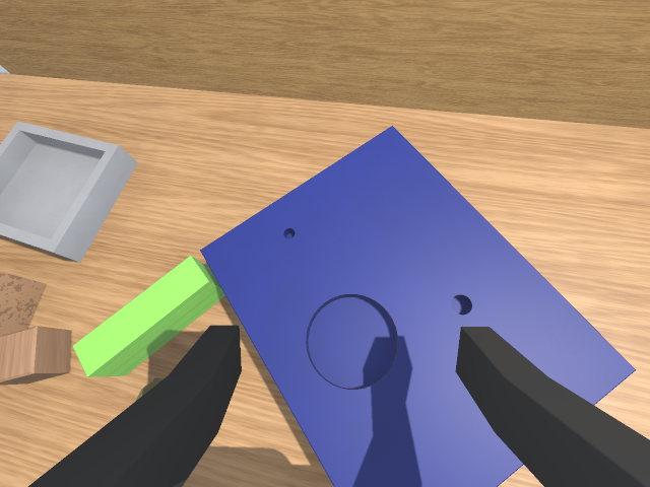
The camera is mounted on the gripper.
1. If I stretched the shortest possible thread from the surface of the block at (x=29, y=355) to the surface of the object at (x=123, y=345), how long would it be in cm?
3
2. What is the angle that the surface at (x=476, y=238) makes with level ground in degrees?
0
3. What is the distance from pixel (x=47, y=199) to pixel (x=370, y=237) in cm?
24
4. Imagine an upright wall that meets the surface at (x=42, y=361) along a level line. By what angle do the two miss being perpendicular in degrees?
90
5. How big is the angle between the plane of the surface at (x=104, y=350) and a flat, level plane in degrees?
0
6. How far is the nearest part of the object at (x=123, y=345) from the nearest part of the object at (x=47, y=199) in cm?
7
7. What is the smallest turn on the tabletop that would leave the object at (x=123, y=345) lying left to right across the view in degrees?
40
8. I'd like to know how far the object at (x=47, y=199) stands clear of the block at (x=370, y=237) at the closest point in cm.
10
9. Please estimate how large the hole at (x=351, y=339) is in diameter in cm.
4
